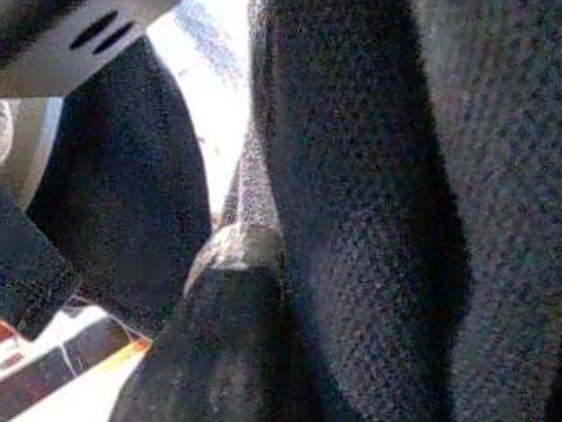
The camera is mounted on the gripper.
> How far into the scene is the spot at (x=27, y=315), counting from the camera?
About 11 in
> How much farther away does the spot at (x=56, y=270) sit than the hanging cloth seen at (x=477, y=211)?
About 9 in
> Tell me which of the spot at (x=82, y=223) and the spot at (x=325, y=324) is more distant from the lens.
The spot at (x=82, y=223)
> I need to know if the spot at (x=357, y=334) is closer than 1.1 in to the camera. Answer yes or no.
No
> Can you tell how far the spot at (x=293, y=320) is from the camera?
About 3 in
